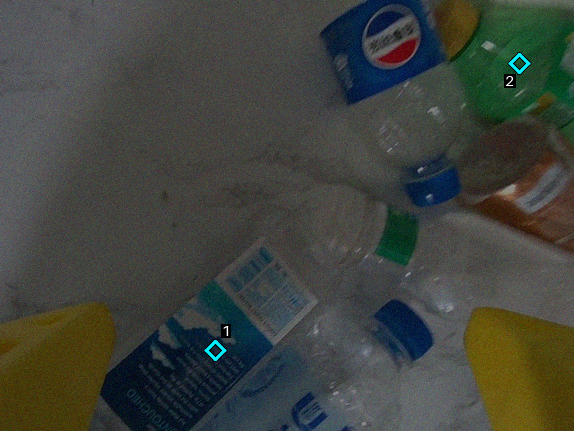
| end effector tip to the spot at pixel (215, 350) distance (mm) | 65 |
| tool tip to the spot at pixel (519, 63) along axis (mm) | 144 |
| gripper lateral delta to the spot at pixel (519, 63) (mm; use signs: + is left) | -127 |
